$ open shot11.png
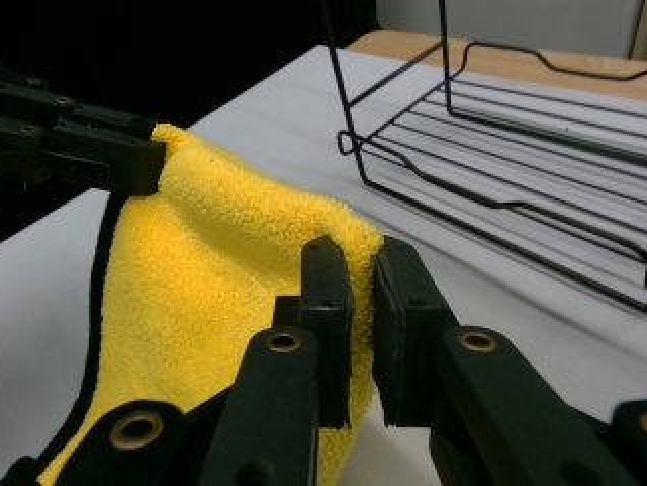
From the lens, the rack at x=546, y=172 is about 296mm away.
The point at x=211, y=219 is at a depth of 150mm.
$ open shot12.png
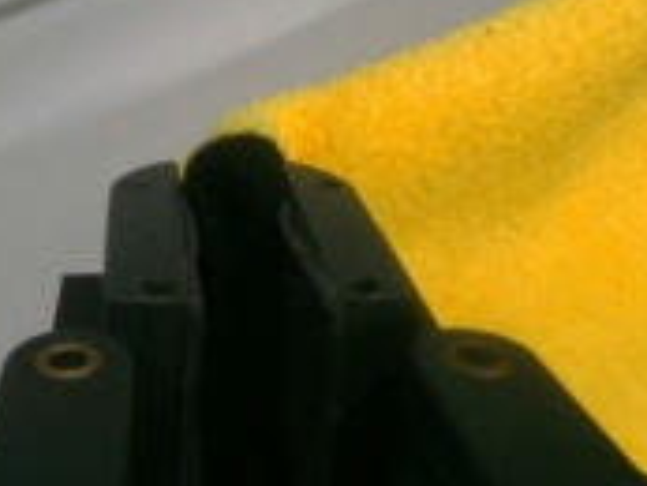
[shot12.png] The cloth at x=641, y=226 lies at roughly 152mm from the camera.
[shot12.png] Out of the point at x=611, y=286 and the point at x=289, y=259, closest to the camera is the point at x=289, y=259.
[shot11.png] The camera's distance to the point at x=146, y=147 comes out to 168mm.
